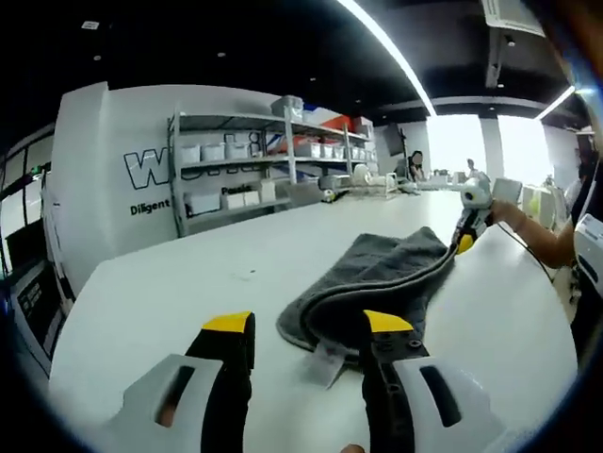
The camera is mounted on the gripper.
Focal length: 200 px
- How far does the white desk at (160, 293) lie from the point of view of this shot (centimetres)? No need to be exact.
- Roughly 32 centimetres.
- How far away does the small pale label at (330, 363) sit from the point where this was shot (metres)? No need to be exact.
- Roughly 0.16 metres.
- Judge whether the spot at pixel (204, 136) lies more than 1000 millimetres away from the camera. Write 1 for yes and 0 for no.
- 1
